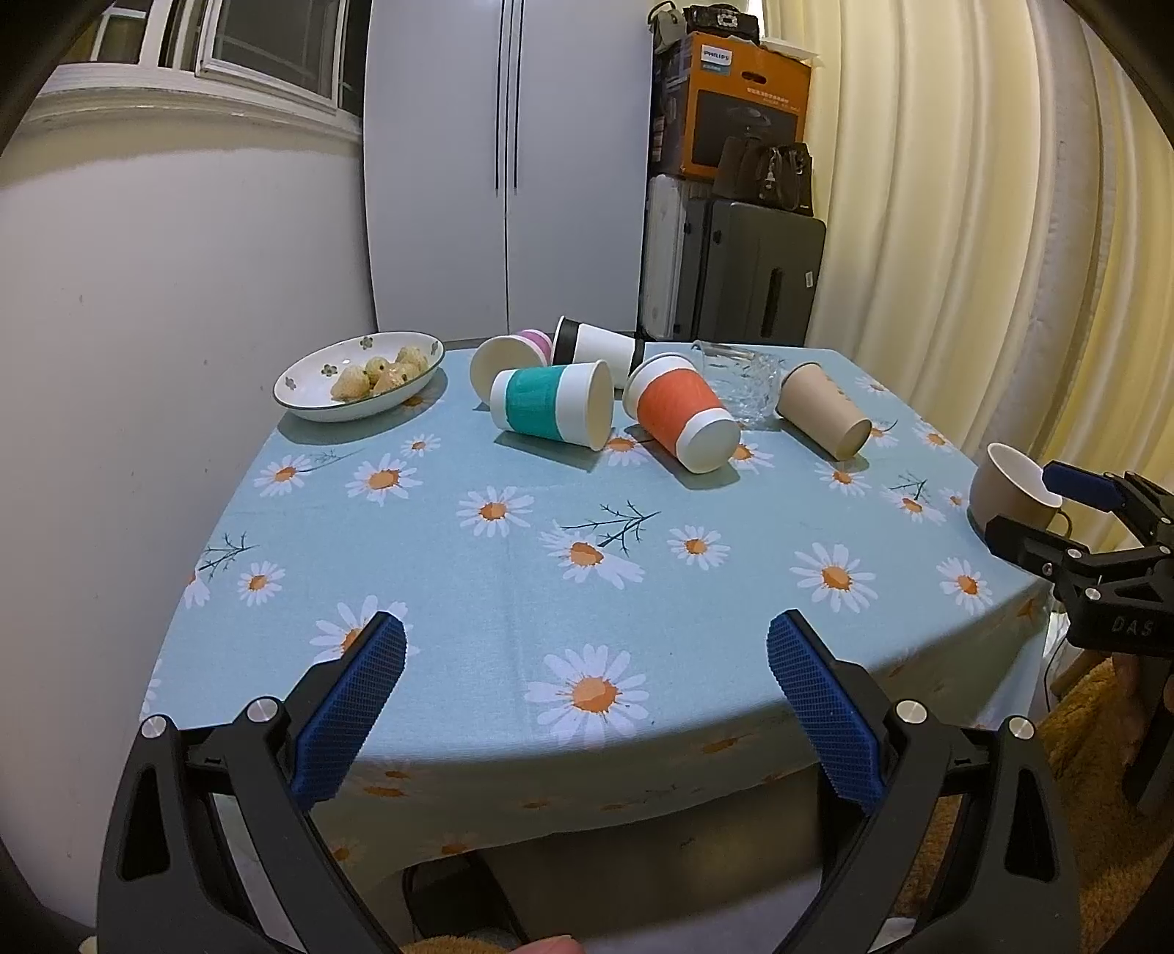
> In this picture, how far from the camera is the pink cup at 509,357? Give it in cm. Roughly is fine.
40 cm
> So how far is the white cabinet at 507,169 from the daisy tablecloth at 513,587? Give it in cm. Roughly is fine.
152 cm
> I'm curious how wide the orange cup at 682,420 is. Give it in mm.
62 mm
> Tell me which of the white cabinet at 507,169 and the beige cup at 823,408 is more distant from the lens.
The white cabinet
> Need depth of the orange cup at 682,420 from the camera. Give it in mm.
341 mm
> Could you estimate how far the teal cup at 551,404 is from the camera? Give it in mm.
351 mm
